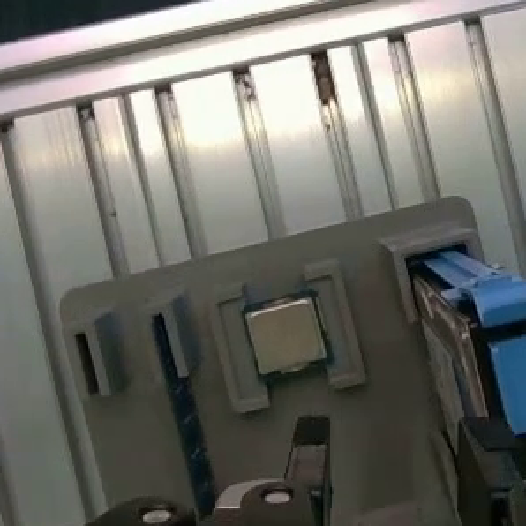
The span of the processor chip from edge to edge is 0.035m.
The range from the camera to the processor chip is 0.327m.
